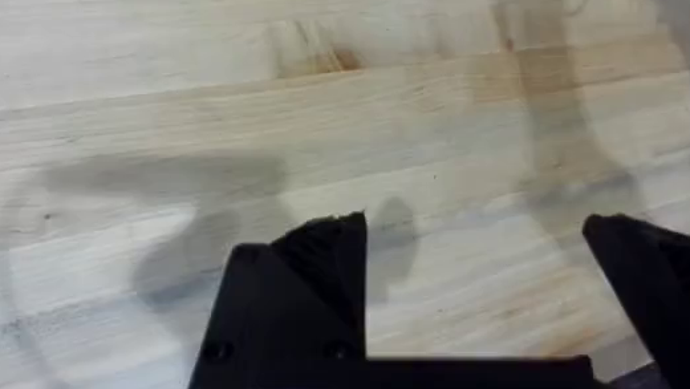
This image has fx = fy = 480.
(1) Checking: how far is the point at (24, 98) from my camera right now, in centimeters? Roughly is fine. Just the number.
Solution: 34
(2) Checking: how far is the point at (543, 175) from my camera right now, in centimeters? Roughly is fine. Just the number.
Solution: 48
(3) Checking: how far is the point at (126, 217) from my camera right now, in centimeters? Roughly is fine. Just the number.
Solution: 36
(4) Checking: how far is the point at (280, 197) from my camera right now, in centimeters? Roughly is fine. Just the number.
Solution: 39
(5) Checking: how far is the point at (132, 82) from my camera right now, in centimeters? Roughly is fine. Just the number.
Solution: 36
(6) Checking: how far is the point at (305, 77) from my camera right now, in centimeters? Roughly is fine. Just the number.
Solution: 40
